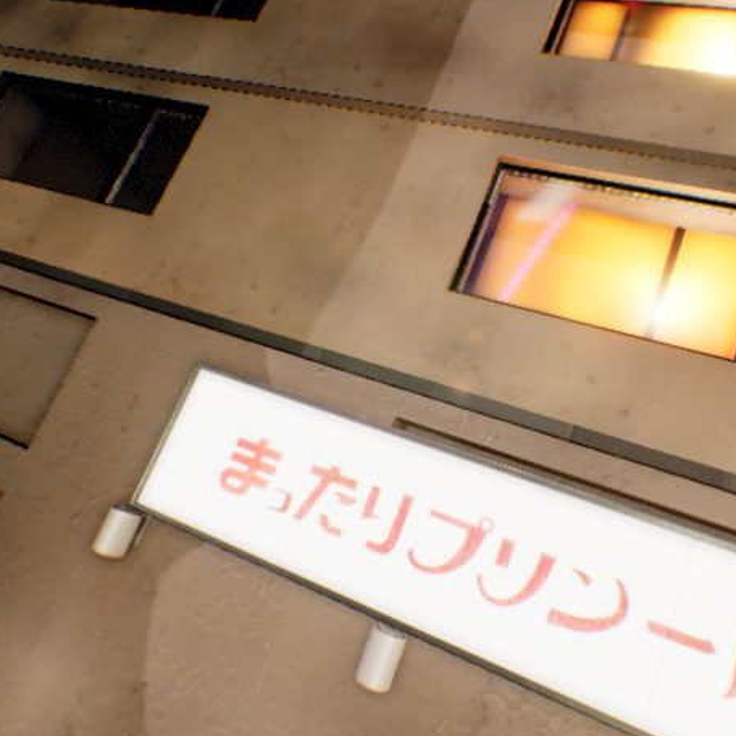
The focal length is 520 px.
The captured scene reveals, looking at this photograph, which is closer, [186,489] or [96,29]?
[186,489]

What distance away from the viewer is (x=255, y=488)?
4.71 m

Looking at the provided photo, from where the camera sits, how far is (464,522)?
4.12 metres

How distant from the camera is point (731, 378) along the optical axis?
4.16 m

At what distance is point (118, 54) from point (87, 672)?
7.77 meters

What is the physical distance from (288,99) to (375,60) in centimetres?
114

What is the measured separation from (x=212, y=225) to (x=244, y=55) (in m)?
2.51

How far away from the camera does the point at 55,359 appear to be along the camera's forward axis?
21.5ft

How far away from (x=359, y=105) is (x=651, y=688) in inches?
253

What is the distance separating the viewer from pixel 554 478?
4522 mm

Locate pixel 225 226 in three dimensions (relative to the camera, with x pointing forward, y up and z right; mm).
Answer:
(6208, 1580, -1607)

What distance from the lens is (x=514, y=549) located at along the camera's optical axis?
12.9ft

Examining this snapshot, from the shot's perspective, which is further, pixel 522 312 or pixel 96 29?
pixel 96 29

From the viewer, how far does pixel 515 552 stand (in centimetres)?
392

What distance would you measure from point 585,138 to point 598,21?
7.68 ft

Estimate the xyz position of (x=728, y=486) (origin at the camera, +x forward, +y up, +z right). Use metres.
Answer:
(3.88, -0.96, 2.90)

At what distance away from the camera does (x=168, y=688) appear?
4514 mm

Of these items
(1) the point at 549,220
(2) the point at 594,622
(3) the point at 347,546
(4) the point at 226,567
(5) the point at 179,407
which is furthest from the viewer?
(1) the point at 549,220

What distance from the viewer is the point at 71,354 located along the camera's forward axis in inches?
257

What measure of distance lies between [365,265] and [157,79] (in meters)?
4.28

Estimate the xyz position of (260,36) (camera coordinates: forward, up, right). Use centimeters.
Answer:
(717, 423, -135)

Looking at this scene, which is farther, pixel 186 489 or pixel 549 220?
pixel 549 220

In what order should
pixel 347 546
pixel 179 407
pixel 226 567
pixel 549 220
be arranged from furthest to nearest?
1. pixel 549 220
2. pixel 179 407
3. pixel 226 567
4. pixel 347 546
